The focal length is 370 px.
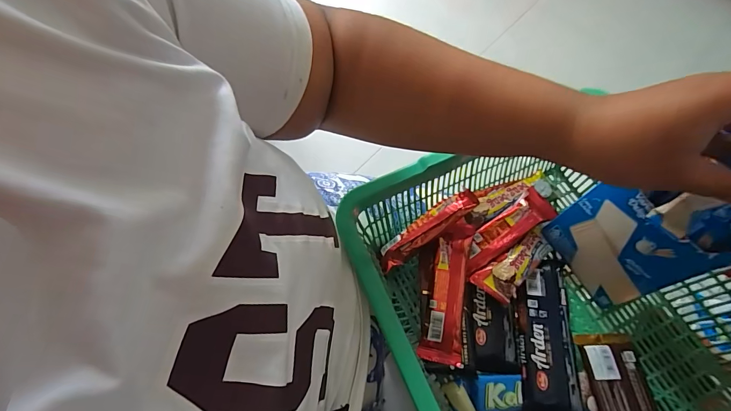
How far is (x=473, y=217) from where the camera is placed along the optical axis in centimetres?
44.8

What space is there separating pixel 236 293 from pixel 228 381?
0.04 metres

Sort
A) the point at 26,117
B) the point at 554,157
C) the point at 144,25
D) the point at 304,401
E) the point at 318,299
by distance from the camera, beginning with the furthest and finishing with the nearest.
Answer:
1. the point at 554,157
2. the point at 318,299
3. the point at 304,401
4. the point at 144,25
5. the point at 26,117

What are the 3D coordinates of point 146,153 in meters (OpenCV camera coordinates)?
(-0.094, -0.023, 0.159)

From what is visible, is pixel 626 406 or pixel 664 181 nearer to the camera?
pixel 664 181

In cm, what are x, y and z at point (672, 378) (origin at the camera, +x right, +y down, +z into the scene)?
(32.6, 18.3, 39.1)

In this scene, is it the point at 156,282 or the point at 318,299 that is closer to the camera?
the point at 156,282

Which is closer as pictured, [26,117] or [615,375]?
[26,117]

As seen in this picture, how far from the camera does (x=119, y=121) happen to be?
150mm

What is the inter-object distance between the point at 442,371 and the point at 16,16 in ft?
1.36

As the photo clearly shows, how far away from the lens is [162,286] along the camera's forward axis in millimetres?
161

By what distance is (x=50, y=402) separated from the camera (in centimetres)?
12.7

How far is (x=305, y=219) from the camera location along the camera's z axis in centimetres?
22.7

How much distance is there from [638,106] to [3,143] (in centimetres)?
32.4

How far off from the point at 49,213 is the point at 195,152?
5.9cm

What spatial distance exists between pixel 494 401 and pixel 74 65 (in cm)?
43.5

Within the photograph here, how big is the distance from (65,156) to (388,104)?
0.684 feet

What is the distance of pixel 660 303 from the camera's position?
0.42 metres

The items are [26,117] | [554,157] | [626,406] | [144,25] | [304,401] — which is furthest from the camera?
[626,406]

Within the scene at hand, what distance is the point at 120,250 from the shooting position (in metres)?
0.14

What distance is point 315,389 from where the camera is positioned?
21.9 cm

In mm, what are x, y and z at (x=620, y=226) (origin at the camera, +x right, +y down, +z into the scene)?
(244, 20, 353)

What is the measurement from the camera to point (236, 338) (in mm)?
172
